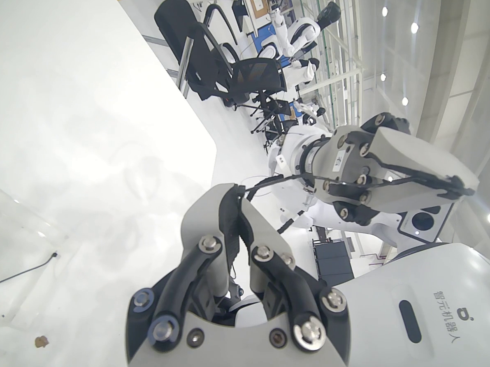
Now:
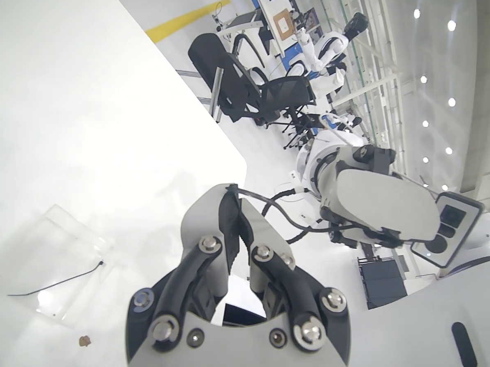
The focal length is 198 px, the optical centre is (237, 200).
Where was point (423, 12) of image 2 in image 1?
[390, 10]
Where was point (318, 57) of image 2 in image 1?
[290, 42]
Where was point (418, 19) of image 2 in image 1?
[385, 17]
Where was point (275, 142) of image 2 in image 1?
[243, 126]
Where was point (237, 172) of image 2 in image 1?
[206, 158]
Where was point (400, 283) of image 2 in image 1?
[347, 262]
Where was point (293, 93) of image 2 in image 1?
[264, 77]
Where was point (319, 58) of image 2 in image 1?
[291, 43]
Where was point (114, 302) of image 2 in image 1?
[73, 297]
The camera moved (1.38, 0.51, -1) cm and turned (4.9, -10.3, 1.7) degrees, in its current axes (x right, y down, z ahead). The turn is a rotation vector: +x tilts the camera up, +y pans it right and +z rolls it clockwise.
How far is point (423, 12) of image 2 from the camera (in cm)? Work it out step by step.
In image 1: (390, 10)
Lens distortion: too large to triangulate
Depth by eye ≈ 331.1 cm
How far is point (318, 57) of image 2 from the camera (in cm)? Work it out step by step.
In image 1: (290, 42)
Lens distortion: too large to triangulate
Depth by eye ≈ 211.9 cm
